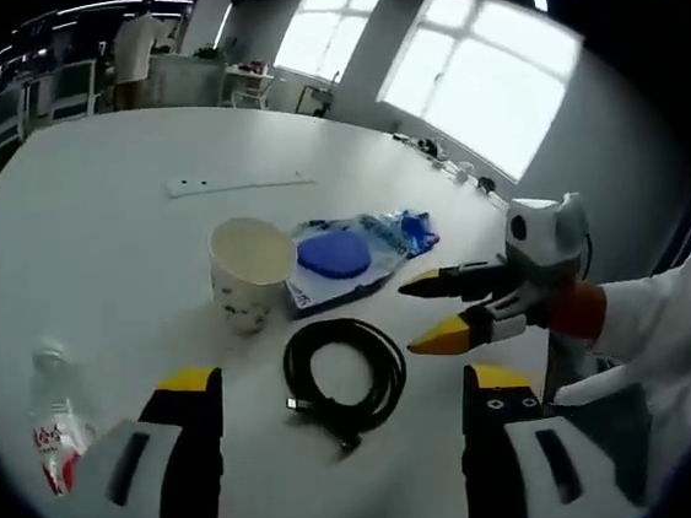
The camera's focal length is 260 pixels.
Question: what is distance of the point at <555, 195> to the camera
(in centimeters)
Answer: That's 158.1 centimeters.

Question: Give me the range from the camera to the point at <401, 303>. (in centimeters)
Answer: Around 31.8 centimeters.

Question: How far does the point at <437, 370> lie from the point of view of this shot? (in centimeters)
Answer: I'd estimate 25.5 centimeters.

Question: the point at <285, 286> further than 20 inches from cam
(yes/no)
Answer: No

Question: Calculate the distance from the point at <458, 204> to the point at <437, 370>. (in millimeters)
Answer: Approximately 715 millimeters.

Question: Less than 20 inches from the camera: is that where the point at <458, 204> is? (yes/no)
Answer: No

